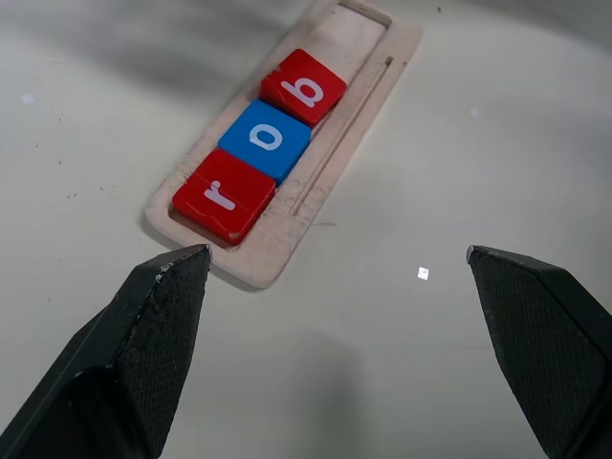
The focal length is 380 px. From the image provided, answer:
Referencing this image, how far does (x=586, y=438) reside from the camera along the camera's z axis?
61 mm

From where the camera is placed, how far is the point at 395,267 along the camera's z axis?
15.5 cm

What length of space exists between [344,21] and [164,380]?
200 millimetres

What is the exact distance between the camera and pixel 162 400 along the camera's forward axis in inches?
2.80

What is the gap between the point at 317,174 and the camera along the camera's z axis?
0.546 feet

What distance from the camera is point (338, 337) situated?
0.462 feet

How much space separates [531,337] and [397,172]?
4.30 inches

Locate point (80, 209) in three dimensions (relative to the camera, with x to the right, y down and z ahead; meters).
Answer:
(-0.086, -0.008, 0.144)

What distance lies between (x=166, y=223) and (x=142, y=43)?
0.10 m

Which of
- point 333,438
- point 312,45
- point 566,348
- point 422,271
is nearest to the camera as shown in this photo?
point 566,348

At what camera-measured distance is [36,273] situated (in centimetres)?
13.3

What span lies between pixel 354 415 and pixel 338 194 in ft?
0.29

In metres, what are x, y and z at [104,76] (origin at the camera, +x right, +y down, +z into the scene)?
(-0.091, -0.069, 0.168)

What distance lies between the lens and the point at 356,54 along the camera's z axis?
19.6cm

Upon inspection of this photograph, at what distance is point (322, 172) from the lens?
0.548 feet

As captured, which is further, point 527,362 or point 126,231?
point 126,231

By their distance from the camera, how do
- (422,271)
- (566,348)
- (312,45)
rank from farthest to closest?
1. (312,45)
2. (422,271)
3. (566,348)

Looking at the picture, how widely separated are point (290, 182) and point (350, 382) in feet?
0.27

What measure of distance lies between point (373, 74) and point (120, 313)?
171 millimetres

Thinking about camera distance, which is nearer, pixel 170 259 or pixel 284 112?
pixel 170 259

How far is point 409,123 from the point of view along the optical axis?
0.604 feet

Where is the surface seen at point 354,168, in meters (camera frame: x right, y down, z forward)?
(0.022, -0.028, 0.171)

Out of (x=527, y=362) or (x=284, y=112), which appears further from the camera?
(x=284, y=112)
